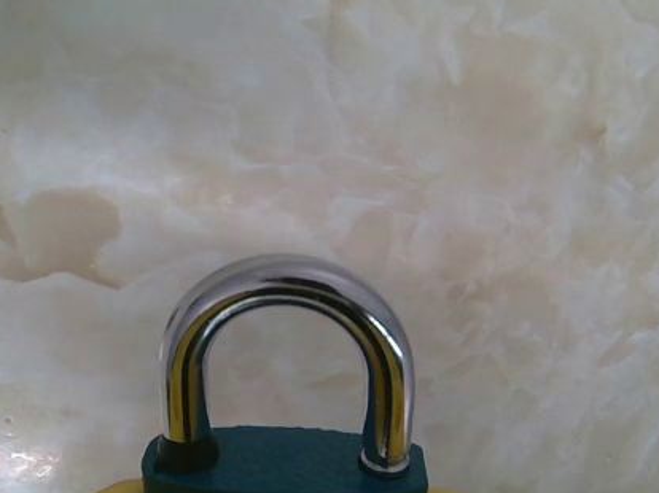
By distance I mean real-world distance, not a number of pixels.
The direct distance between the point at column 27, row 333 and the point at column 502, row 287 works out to 183 mm.
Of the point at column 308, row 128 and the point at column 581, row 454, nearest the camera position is the point at column 308, row 128.
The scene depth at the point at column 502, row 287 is 265 mm.
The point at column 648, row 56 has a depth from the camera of 280 mm.
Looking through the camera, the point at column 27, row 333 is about 167 mm away.
